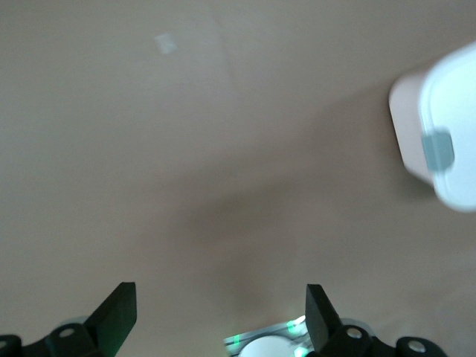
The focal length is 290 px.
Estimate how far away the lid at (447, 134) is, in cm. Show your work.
True span ≈ 21.9 cm
Opposite edges: (447, 56), (447, 204)
Span in pixels = 204 − 56 = 148 px
Depth = focal length × true span / span in pixels = 290 × 21.9 / 148 = 42.9 cm
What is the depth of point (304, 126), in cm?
54.5
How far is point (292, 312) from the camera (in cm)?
67.1
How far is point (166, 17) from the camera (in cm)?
47.8
